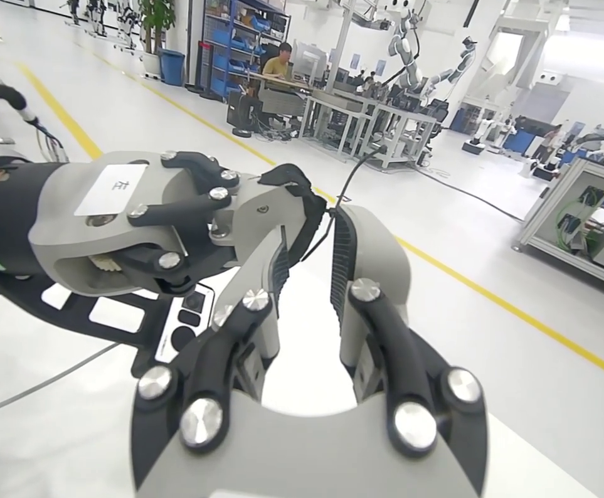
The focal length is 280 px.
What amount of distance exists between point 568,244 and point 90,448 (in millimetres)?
3293

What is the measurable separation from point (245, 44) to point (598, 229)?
4995 millimetres

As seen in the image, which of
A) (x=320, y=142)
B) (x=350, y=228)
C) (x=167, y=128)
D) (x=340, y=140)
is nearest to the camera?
(x=350, y=228)

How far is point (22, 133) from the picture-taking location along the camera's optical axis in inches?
82.66

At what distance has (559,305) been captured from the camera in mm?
1969

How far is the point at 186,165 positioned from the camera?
0.14m

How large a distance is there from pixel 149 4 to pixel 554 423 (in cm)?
638.4

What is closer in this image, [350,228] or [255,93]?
[350,228]

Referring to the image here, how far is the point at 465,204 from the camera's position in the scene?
341.0 centimetres

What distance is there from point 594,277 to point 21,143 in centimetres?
475.9

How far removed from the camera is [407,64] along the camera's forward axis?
309.2cm

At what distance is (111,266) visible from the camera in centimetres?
12.7

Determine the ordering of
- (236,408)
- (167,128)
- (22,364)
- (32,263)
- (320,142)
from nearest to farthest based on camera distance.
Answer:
(236,408) < (32,263) < (22,364) < (167,128) < (320,142)

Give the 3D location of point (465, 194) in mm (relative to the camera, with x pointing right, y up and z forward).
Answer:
(2277, 774, 3734)

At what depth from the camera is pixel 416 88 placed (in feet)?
11.10

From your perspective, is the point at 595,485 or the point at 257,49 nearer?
the point at 595,485

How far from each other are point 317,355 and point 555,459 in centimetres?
130.7

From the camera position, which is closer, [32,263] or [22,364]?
[32,263]

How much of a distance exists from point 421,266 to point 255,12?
480.7 centimetres

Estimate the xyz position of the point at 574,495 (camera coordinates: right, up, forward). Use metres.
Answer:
(0.307, -0.275, 0.326)

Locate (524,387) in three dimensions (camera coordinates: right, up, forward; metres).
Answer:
(1.034, -0.633, 1.321)

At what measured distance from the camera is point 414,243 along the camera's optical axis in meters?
2.25

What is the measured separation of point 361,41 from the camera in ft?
13.76
